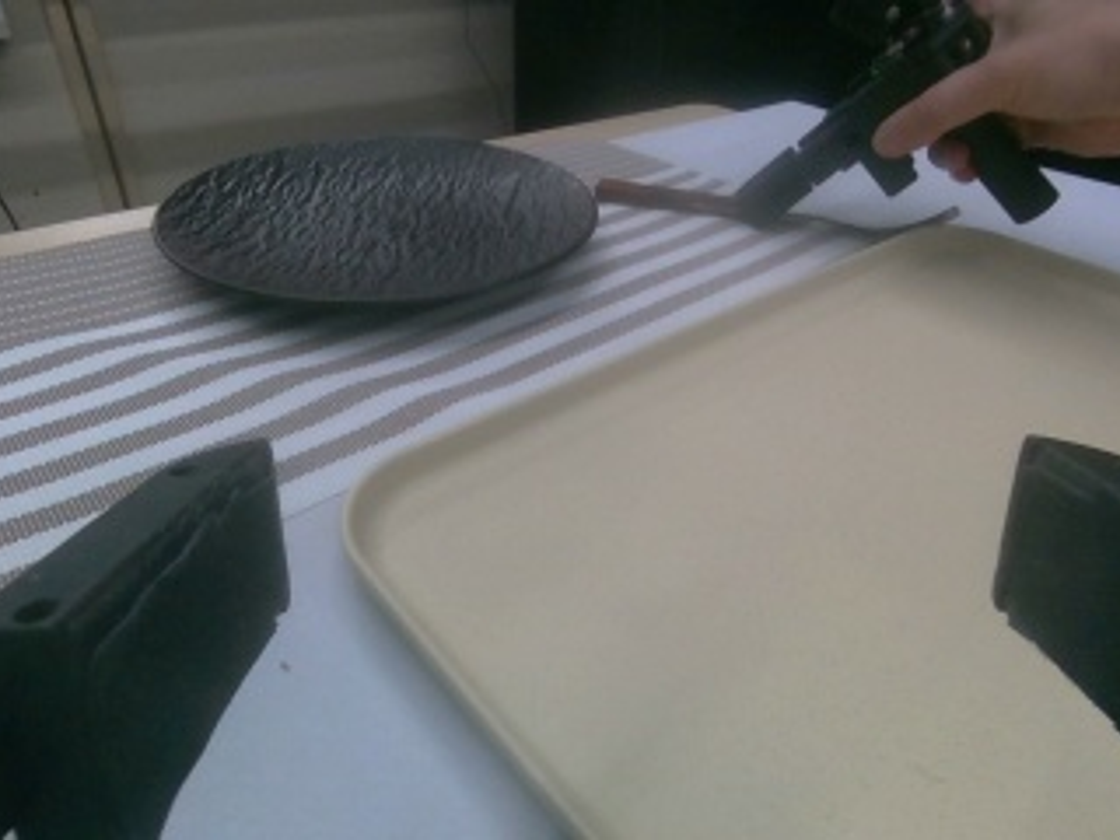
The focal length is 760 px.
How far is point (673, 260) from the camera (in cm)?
39.0
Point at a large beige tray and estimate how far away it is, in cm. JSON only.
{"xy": [680, 558], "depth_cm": 21.9}
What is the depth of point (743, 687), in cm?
18.5
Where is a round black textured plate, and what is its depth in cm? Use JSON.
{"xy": [393, 218], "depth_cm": 39.8}
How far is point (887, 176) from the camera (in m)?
0.391
